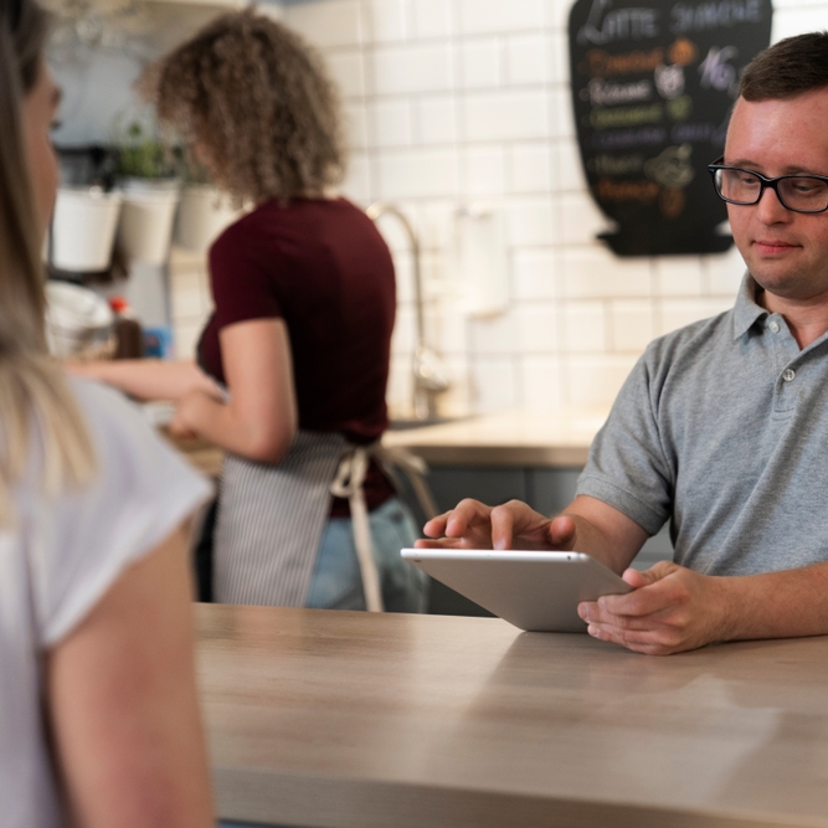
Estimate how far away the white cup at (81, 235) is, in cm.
311.5
